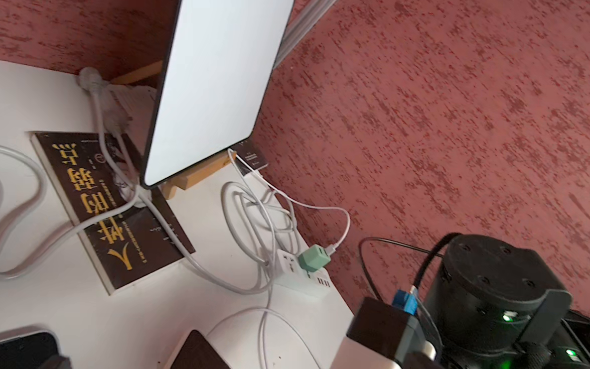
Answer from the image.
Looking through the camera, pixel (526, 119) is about twenty-eight inches away.
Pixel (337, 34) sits thirty-two inches from the camera.
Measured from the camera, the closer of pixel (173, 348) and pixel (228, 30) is pixel (173, 348).
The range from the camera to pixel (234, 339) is eighteen inches.
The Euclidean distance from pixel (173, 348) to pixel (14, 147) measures eleven inches.
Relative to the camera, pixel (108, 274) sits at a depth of thirteen inches.
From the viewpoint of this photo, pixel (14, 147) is fourteen inches away.
